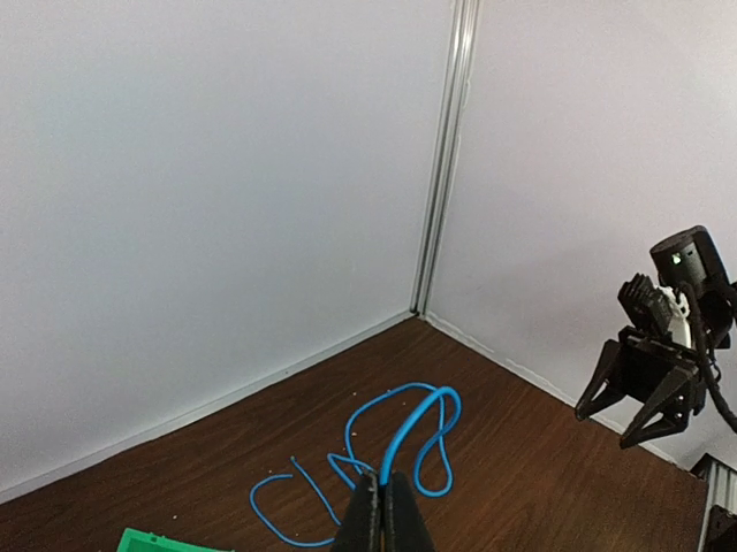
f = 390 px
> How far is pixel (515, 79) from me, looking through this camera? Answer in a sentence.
The distance from the camera to pixel (515, 79) is 59.7 centimetres.
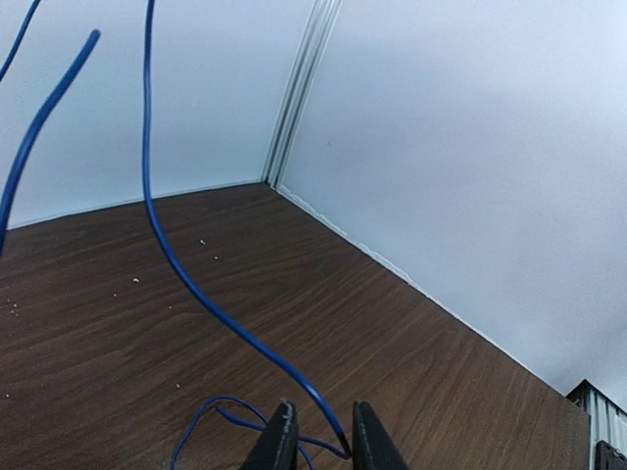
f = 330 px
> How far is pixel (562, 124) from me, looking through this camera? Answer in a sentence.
The distance from the camera to pixel (562, 124) is 34.2 centimetres.
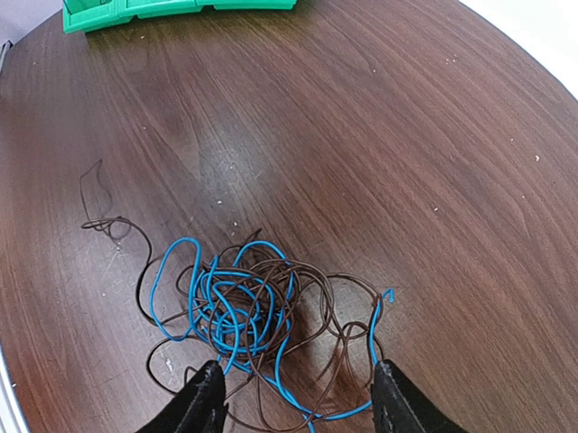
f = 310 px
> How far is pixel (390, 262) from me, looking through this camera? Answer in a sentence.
The distance from the camera to pixel (390, 262) is 20.1 centimetres.
